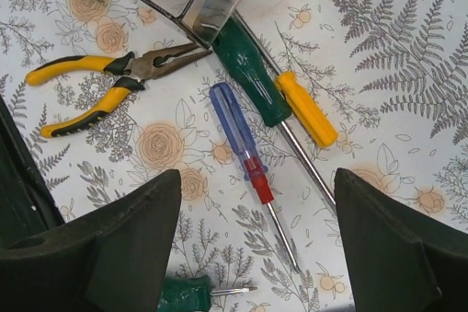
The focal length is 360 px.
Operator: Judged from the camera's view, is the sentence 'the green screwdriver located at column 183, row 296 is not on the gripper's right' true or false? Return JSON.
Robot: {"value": "true"}
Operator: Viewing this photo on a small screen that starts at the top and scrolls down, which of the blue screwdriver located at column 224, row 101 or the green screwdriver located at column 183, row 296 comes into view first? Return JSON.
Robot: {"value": "the blue screwdriver"}
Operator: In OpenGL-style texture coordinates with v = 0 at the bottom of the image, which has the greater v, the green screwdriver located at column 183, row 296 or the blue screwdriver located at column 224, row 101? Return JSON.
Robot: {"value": "the blue screwdriver"}
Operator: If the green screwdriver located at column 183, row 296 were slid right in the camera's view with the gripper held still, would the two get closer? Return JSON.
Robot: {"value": "yes"}
